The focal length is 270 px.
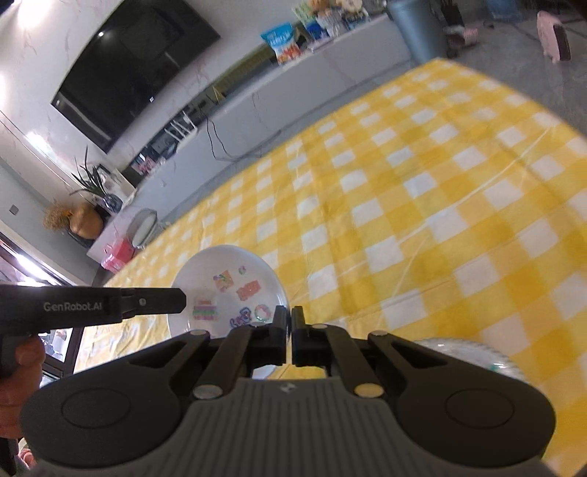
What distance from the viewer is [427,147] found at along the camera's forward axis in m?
0.27

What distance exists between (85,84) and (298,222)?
2.01 meters

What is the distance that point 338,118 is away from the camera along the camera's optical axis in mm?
427

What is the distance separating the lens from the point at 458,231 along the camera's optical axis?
20.2 centimetres

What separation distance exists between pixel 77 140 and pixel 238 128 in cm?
139.2

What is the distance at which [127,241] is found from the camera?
81.25 inches

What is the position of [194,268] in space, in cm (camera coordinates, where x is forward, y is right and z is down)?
(17.9, -6.3, 1.4)

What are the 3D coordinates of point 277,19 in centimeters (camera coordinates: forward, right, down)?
(124.6, -6.5, -137.2)

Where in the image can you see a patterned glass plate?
(473, 354)

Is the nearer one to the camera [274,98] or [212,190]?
[274,98]

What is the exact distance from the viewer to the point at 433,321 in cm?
17.8

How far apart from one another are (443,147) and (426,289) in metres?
0.17

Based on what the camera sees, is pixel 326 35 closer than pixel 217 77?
Yes

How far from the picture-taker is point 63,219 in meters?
1.98

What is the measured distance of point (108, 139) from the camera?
1614 millimetres

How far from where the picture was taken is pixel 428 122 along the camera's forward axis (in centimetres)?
29.2

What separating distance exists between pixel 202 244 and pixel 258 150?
128.6 cm

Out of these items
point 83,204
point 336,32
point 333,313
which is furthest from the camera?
point 83,204
